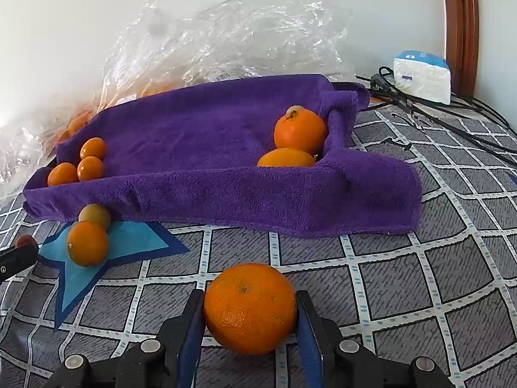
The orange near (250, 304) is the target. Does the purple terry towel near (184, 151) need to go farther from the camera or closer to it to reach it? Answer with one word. closer
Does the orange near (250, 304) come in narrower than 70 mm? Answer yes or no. yes
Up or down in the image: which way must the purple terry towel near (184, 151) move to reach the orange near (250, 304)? down
